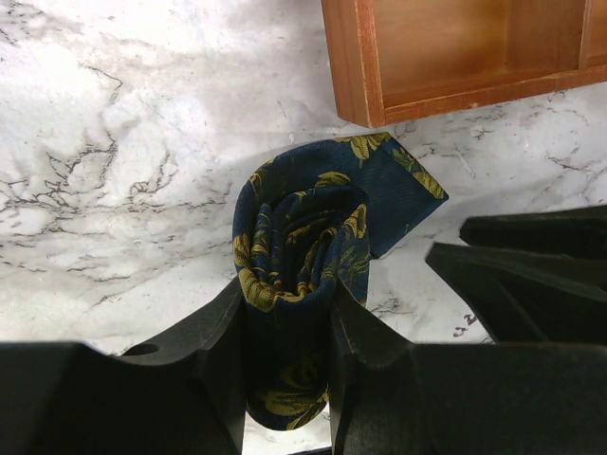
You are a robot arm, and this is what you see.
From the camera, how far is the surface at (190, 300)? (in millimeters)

206

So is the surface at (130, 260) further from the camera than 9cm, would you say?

Yes

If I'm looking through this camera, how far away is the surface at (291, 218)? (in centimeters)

16.1

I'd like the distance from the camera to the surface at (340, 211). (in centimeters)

17.8

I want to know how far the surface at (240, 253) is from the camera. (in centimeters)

12.3

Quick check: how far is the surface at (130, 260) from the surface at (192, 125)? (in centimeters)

7.7

